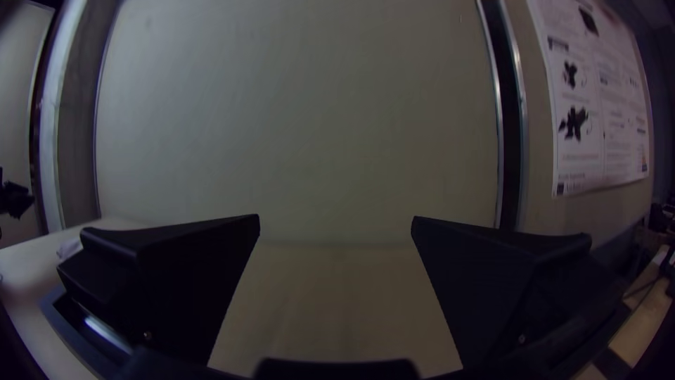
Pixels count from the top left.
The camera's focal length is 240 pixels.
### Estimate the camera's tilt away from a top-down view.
About 80°.

